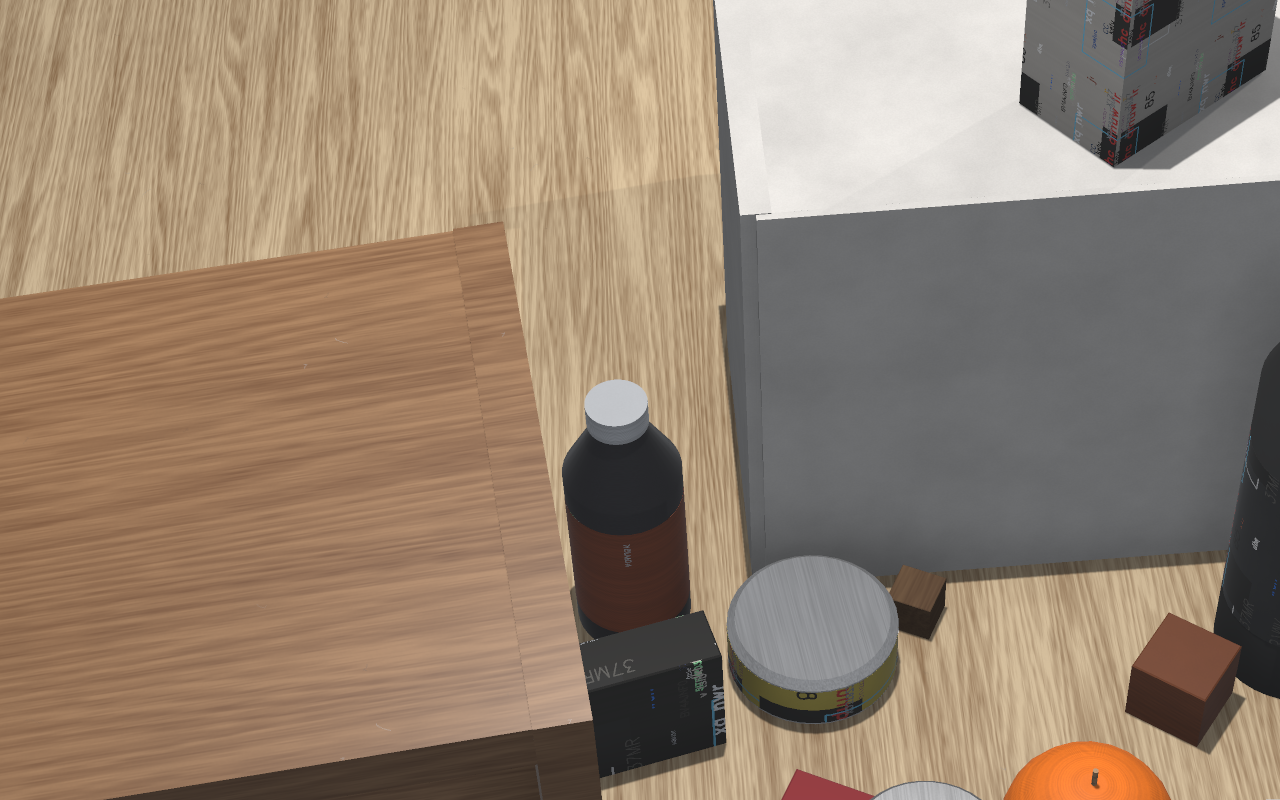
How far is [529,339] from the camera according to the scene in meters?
1.42

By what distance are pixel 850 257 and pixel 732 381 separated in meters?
0.26

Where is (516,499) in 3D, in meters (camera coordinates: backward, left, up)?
(-0.786, 0.039, -0.031)

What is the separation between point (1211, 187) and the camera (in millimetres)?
1098

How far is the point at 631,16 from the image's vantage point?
5.286 feet

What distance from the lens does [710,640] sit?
1174 millimetres

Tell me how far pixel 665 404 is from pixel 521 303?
4.64 inches

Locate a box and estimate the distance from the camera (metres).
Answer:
(655,692), 1.174 metres

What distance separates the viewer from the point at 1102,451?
4.016 ft

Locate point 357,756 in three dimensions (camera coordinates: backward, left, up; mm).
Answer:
(-723, 82, -104)

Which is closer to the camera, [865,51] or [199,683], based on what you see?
[199,683]

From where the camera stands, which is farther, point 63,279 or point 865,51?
point 63,279

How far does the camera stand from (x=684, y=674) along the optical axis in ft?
3.84

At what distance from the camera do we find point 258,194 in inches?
59.60

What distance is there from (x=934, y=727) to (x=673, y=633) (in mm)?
145

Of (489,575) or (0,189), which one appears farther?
(0,189)

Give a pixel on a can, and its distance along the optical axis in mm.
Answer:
(812, 639), 1218 mm

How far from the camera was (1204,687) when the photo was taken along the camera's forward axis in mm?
1181

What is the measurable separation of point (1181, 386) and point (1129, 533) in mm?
110
